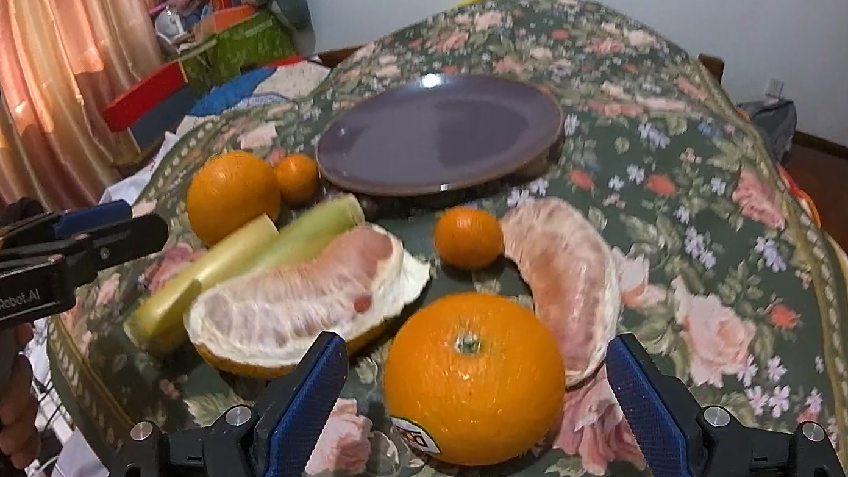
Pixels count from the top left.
**Question:** need width of the small mandarin at 469,238
Give it in centimetres.
**Answer:** 3.3 centimetres

**Question:** Looking at this photo, what's the depth of the empty purple plate at 438,134? Give it in centimetres.
**Answer:** 28.8 centimetres

**Question:** Of the small mandarin at 469,238 and the stickered orange at 474,378, which is a longer way from the camera?
**Answer:** the small mandarin

